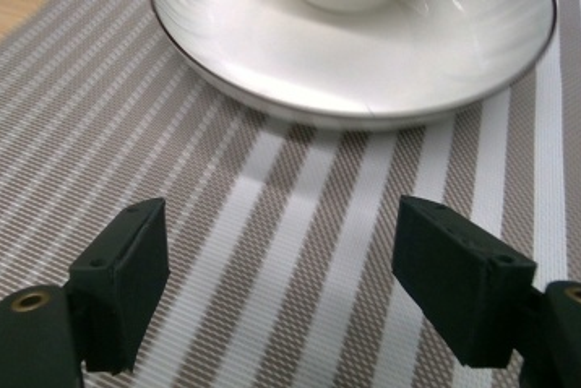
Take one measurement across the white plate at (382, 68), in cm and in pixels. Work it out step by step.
Actual size ~ 12.9 cm
Edge pixels: (192, 64), (531, 64)
Apparent size = 531 - 192 = 339 px
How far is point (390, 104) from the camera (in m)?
0.15
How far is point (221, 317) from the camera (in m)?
0.12
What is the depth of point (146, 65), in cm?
17.8
